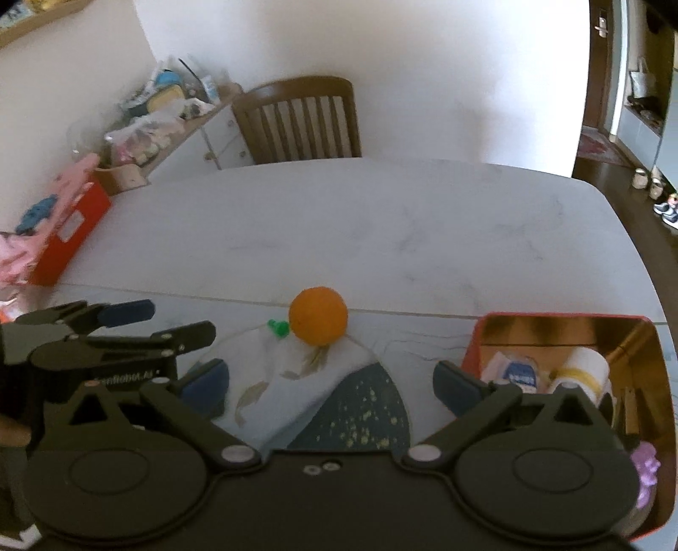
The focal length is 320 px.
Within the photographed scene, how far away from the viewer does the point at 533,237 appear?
0.32 meters

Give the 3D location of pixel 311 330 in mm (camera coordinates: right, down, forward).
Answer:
(-18, 34, 261)

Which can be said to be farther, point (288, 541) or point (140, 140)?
point (140, 140)

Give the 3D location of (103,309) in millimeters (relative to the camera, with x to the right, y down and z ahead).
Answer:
(-181, 16, 201)

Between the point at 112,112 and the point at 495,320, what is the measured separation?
46.08 inches

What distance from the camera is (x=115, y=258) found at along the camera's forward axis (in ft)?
1.58

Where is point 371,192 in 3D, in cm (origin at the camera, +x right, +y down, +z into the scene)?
(5.4, -13.6, 42.6)

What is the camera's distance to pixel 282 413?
0.847ft

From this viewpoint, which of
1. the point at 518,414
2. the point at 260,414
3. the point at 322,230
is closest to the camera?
the point at 518,414

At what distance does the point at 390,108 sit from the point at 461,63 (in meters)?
0.31

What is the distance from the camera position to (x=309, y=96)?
0.92m

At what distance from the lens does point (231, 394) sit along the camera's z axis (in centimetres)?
27.8

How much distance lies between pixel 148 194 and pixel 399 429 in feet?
2.29

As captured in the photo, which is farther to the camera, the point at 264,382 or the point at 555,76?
the point at 555,76

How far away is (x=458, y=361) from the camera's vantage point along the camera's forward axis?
0.26m

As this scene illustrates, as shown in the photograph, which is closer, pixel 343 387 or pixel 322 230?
pixel 343 387

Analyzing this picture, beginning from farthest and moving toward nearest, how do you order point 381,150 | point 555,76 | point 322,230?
1. point 381,150
2. point 555,76
3. point 322,230

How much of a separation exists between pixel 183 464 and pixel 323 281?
0.980ft

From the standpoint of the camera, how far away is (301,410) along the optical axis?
10.13 inches

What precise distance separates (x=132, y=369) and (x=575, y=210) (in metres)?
0.51

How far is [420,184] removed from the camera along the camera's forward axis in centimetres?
41.8

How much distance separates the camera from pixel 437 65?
0.79 m

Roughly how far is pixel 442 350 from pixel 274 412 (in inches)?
6.22
